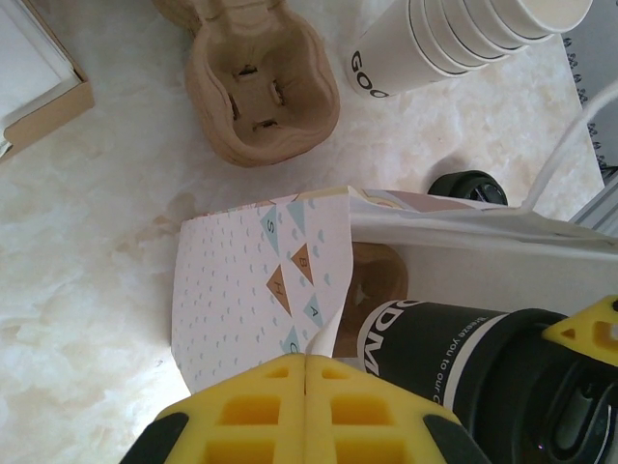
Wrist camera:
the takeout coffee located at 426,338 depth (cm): 19
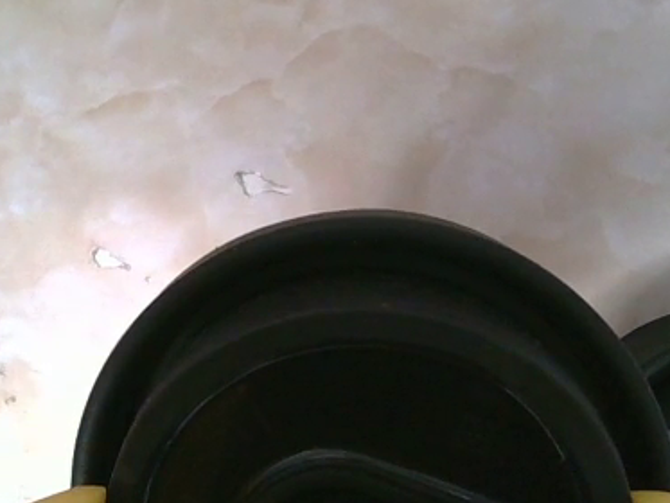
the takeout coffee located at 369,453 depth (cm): 9
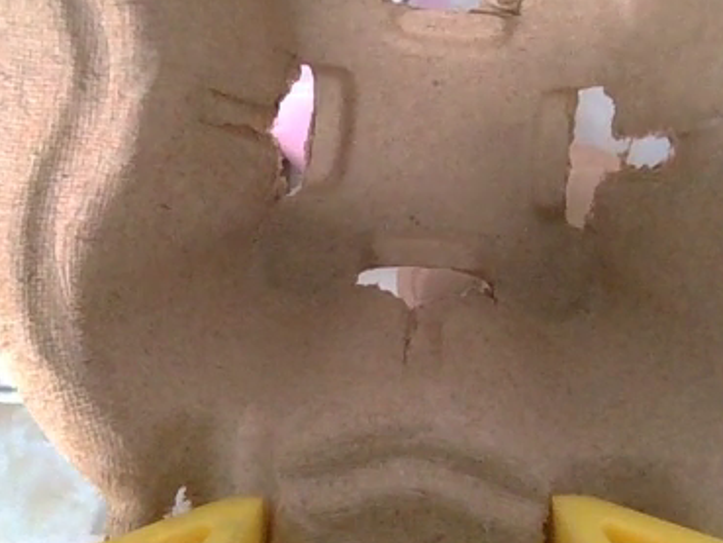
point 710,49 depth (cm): 10
